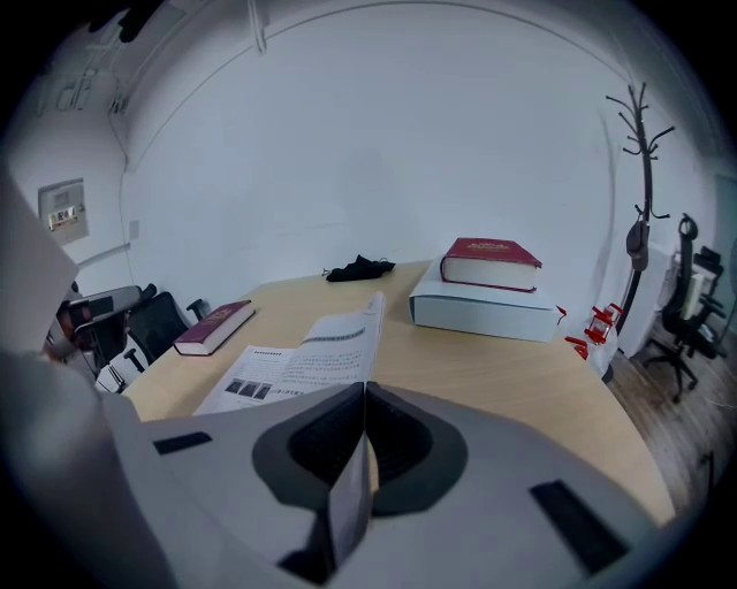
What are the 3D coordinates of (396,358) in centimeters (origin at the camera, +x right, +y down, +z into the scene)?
(4.3, 9.0, 25.1)

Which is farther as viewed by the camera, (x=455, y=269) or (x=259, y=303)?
(x=259, y=303)

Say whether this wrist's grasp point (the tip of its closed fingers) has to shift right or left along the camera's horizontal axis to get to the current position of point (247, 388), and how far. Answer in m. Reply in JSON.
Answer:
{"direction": "left", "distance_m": 0.174}

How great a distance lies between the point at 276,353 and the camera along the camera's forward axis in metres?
0.282

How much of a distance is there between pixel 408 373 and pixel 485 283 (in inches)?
7.83

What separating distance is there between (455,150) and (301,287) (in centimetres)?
79.5

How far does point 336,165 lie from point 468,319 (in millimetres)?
691

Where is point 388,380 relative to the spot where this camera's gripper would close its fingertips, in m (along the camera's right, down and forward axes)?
(0.034, 0.056, 0.111)

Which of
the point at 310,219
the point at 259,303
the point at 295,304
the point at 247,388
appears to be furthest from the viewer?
the point at 310,219

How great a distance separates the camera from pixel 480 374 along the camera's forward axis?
7.56 inches

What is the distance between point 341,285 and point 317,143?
0.579 meters

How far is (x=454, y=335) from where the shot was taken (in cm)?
27.0

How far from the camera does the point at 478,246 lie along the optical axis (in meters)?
0.359

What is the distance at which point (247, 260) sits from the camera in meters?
0.793

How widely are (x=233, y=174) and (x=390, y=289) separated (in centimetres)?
91.7

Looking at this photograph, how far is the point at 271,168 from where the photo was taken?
1.934 ft

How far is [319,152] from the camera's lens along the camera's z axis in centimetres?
55.2

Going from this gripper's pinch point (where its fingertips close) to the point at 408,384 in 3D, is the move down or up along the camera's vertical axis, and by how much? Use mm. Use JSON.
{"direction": "down", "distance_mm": 58}

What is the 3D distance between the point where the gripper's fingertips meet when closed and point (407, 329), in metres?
0.219

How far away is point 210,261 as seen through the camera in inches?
32.37

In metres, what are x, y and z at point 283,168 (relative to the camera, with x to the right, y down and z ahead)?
(-0.351, -0.543, 0.588)

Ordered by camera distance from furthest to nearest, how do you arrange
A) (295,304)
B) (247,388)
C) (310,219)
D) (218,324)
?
(310,219) > (295,304) > (218,324) > (247,388)

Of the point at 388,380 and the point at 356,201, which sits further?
the point at 356,201

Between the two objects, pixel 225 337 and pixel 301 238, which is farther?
pixel 301 238

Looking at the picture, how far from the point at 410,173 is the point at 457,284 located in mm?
517

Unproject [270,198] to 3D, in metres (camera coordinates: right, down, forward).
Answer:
(-0.433, -0.442, 0.650)

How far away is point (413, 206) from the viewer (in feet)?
2.004
